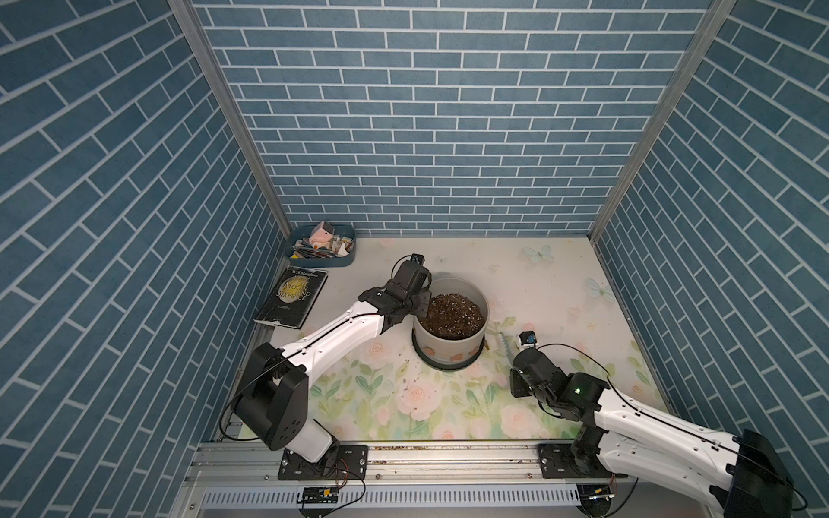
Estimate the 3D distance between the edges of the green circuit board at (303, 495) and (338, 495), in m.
0.082
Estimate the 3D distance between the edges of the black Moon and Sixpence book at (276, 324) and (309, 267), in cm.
21.9
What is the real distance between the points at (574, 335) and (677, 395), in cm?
28.7
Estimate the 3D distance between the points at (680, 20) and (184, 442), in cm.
151.3
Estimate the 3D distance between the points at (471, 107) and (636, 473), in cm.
91.7
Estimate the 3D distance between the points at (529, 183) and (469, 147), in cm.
25.7
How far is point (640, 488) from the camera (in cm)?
71.3
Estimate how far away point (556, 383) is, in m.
0.627
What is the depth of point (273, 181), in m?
1.076
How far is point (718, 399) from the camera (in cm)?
73.7
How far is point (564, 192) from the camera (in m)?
1.119
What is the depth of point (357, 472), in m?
0.735
